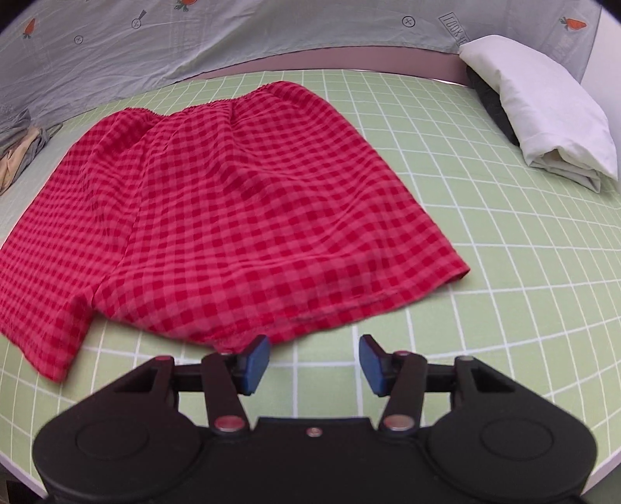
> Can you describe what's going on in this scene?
A red checked garment lies spread out on a light green surface with a grid pattern, with the black gripper and its two blue-grey fingertips in front of it. Folded white fabric sits at the back right, and more cloth is bunched up at the left edge. Behind it all hangs a pale grey sheet printed with small pictures, including carrots.
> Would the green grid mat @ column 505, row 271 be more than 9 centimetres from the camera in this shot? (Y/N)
Y.
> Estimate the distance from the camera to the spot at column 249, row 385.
The photo places the spot at column 249, row 385 at a depth of 9.1 centimetres.
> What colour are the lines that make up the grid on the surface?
The grid lines are white.
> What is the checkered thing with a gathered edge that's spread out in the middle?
It is a piece of gathered fabric that looks like a skirt or a similar garment.
